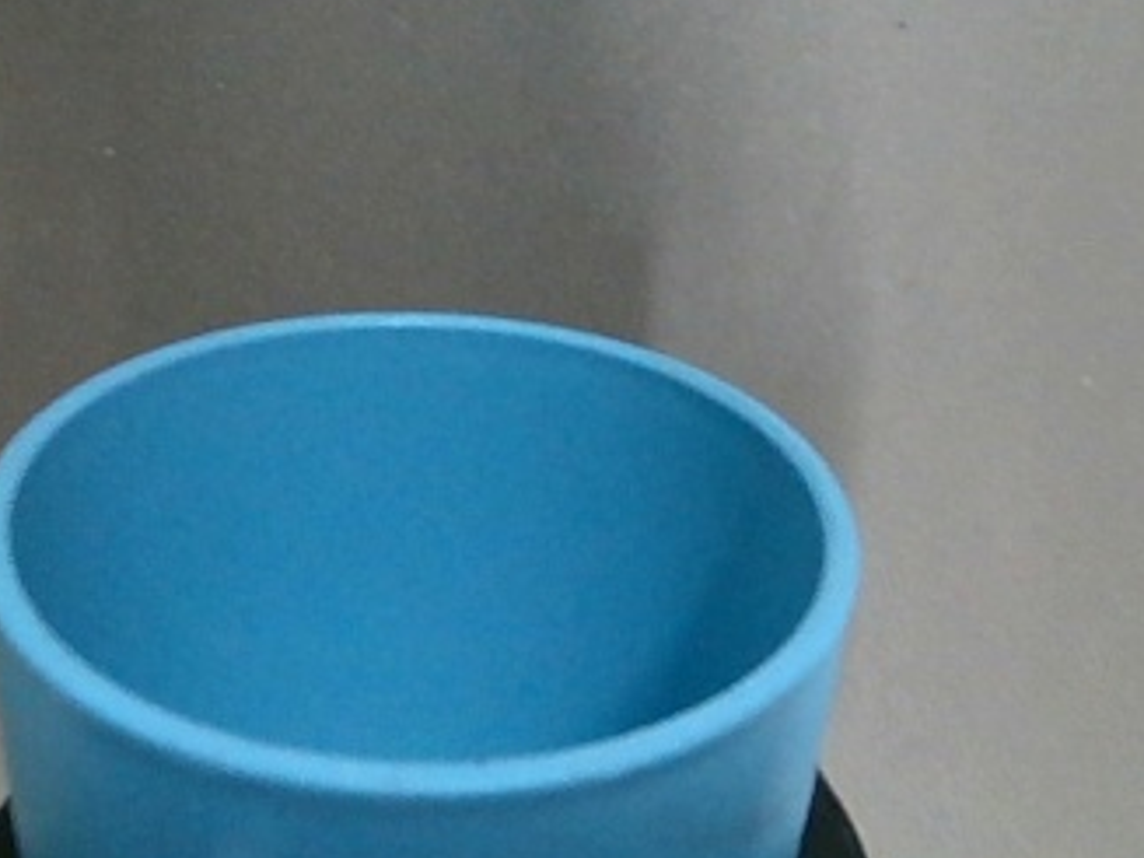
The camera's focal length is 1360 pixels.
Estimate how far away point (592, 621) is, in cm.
15.9
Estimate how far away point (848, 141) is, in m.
0.19
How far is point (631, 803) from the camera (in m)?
0.10
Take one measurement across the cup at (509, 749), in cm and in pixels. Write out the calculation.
Physical size ~ 6.7 cm
Edge pixels: (8, 749), (816, 749)
Size in pixels = 816 - 8 = 808 px
